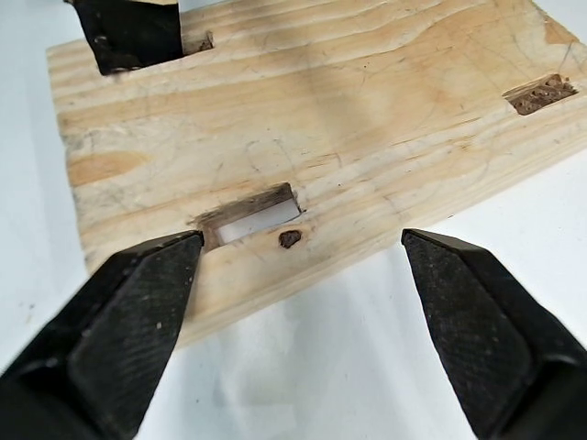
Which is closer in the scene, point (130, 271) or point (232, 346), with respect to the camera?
point (130, 271)

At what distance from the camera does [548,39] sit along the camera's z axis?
0.155 m

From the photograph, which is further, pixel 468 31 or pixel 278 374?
pixel 468 31

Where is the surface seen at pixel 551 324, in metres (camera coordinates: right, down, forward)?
(0.048, 0.018, 0.052)

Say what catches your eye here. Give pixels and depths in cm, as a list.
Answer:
- through-slot [249,214]: 11.3 cm

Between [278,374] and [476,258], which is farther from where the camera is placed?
[278,374]

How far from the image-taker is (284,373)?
0.107 meters

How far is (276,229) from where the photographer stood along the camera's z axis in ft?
0.355

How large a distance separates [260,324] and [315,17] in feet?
0.526

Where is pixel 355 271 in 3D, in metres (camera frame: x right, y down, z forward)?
(0.024, 0.017, 0.115)

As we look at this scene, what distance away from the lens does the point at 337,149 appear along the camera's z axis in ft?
0.404

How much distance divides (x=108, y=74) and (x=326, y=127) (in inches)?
4.02

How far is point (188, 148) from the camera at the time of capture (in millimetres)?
117

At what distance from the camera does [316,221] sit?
0.111 metres

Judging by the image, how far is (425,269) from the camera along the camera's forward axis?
0.086m

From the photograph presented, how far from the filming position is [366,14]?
6.12 inches

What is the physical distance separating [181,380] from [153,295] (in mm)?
52

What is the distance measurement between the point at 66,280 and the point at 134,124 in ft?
0.232
